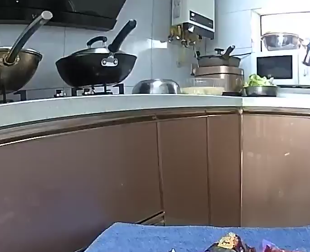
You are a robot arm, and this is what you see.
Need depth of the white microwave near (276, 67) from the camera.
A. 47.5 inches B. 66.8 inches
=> B
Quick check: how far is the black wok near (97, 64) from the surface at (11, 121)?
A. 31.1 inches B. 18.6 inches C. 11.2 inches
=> B
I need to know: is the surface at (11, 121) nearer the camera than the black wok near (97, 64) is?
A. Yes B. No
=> A
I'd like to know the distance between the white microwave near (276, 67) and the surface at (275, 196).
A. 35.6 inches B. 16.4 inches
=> A
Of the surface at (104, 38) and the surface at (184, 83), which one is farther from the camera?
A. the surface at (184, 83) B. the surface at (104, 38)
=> A
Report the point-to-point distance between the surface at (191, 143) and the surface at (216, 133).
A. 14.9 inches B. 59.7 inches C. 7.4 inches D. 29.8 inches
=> C
